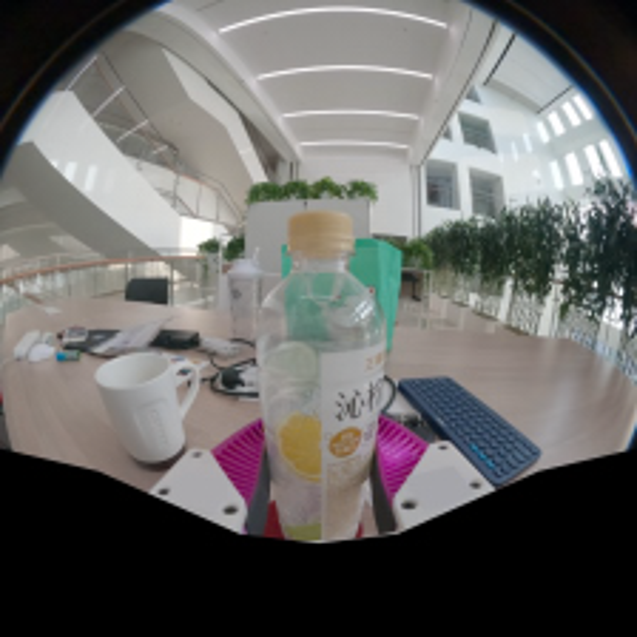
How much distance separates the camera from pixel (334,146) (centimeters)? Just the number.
653.2
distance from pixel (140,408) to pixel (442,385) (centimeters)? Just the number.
44.1
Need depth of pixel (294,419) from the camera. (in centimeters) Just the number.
9.3
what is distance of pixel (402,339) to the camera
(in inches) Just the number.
27.4
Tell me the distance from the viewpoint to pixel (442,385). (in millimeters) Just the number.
393
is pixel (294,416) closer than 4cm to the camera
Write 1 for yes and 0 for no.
0
